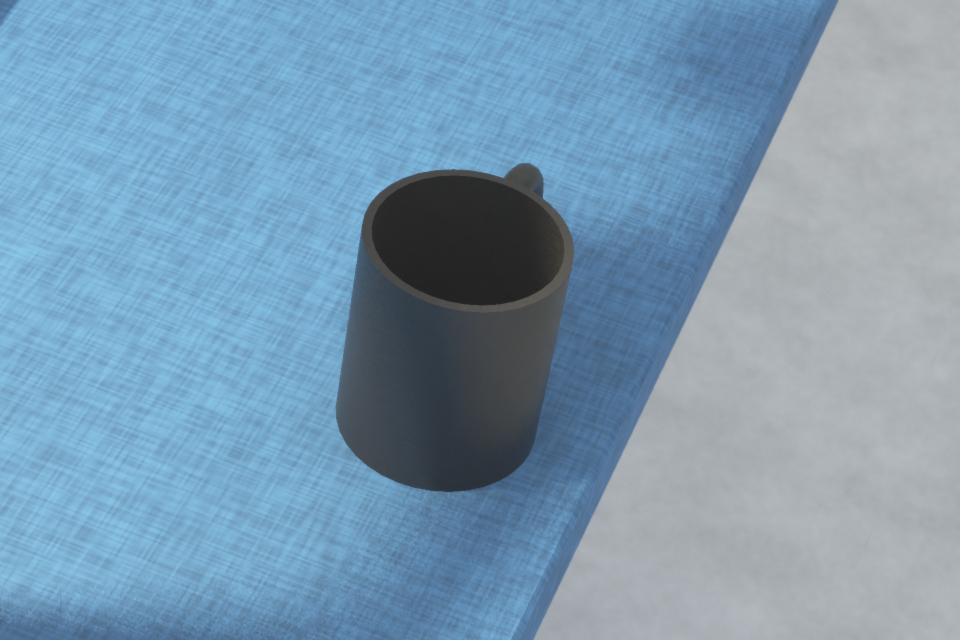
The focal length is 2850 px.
[request] Tell me if the mug is wider than 100 mm. Answer in JSON.
[reply] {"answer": false}
[request] Quick question, how long is the mug, in millimeters? Answer in JSON.
[reply] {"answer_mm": 101}
[request] Could you estimate how far the mug is from the camera, in millimeters? Answer in JSON.
[reply] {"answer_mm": 854}
